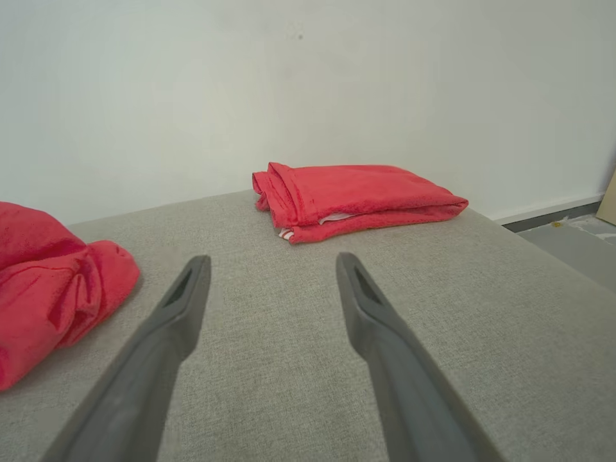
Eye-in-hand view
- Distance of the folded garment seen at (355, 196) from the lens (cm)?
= 34
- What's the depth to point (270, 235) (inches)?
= 13
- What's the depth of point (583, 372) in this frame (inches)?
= 7
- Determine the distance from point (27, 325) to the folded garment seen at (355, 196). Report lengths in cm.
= 30
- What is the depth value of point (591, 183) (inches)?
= 37
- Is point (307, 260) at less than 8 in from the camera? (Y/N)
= N
